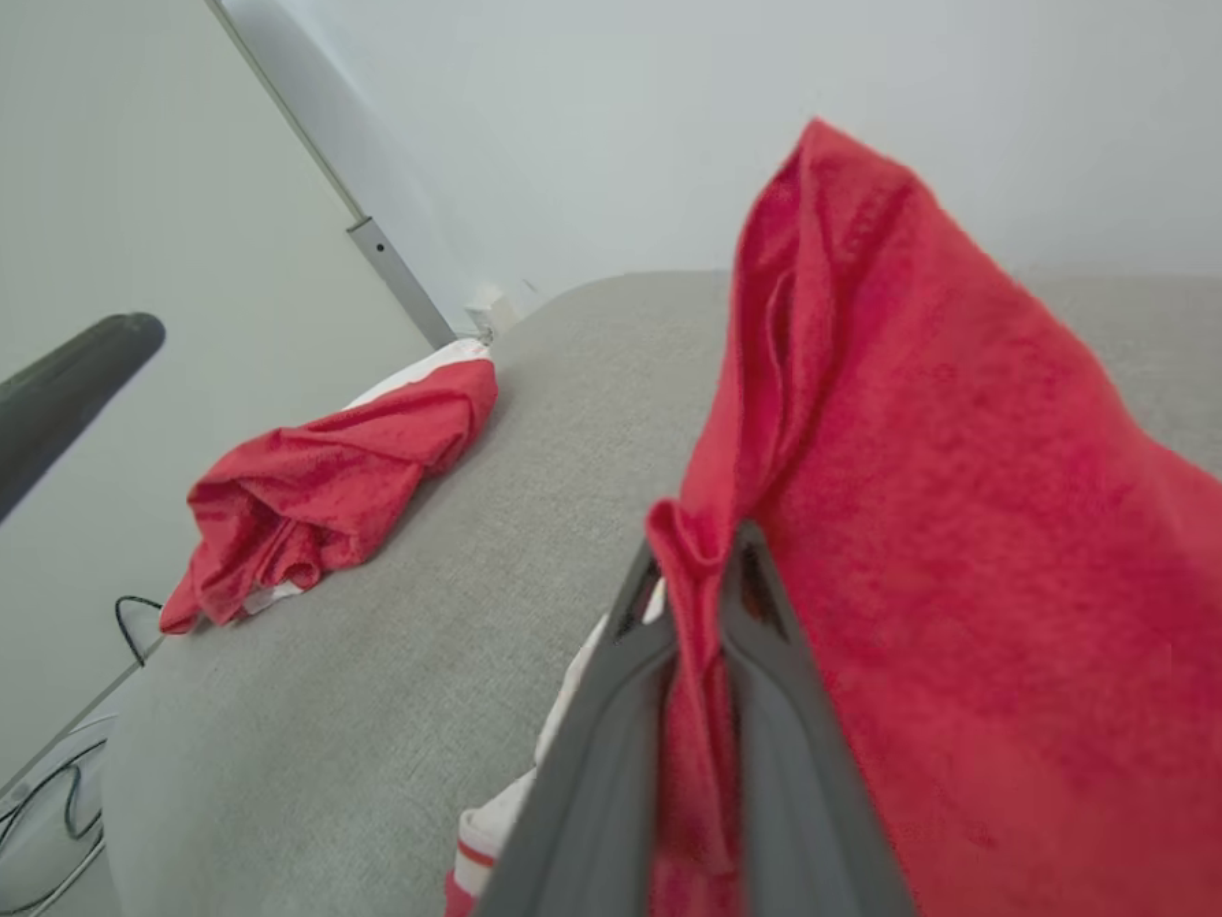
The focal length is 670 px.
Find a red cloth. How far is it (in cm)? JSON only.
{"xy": [301, 498], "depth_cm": 35.6}
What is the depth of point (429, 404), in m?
0.391
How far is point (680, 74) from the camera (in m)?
0.667
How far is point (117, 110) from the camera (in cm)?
79.7
